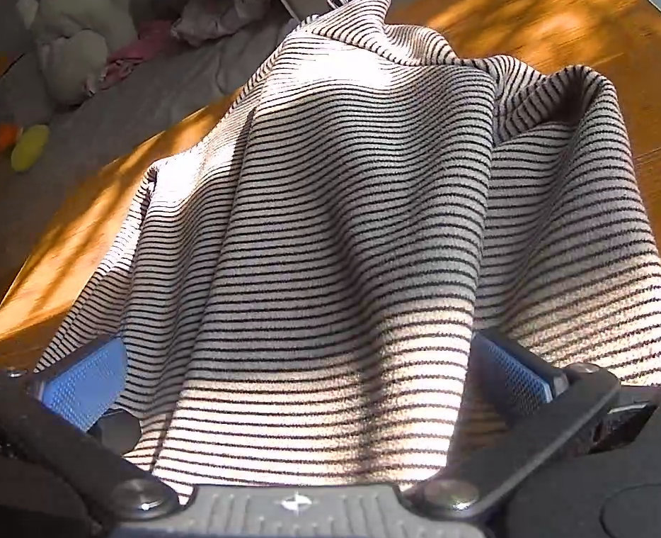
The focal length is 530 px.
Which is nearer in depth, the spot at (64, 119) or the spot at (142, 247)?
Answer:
spot at (142, 247)
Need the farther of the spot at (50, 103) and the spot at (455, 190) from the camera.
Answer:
spot at (50, 103)
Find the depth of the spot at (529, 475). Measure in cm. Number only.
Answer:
6.5
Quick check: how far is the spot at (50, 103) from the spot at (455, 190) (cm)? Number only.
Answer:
192.7
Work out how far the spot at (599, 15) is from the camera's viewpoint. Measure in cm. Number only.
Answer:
23.8
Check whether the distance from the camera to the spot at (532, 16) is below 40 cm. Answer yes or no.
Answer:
yes
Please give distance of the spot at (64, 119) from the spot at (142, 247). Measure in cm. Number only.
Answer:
143.1
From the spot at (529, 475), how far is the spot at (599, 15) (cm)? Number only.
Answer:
26.7
